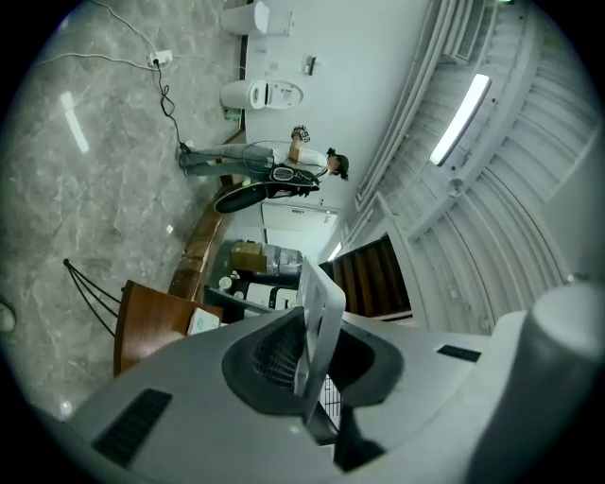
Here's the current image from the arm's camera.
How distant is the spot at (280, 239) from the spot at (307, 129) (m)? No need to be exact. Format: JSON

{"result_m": 3.5}

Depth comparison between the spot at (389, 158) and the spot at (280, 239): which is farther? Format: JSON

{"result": "spot at (280, 239)"}

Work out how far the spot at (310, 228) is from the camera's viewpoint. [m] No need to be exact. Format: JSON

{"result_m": 4.4}

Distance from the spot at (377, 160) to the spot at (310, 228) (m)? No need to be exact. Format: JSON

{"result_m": 2.6}

